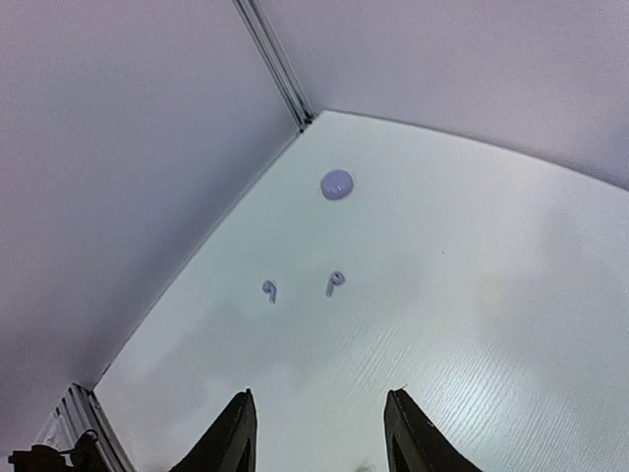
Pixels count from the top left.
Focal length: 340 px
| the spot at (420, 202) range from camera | 443 millimetres |
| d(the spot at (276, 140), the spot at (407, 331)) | 492 millimetres |
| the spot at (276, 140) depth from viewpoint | 688 millimetres |
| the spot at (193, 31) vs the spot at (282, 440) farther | the spot at (193, 31) |
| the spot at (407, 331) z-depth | 351 millimetres |
